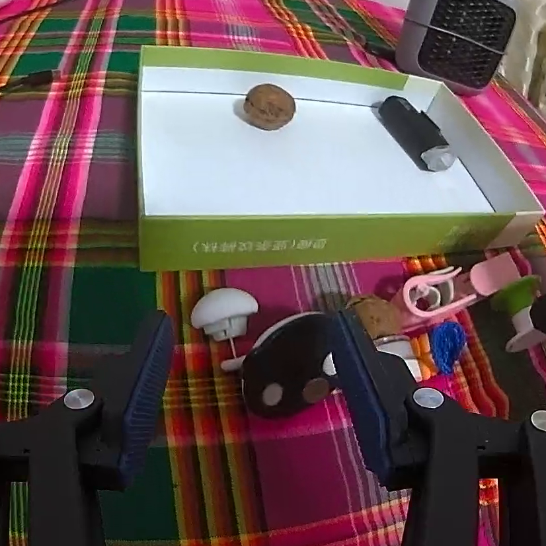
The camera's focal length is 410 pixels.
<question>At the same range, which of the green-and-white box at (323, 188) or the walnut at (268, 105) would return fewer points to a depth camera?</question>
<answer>The walnut.</answer>
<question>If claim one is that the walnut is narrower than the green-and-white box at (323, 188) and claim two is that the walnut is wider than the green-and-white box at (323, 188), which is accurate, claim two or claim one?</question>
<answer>Claim one.</answer>
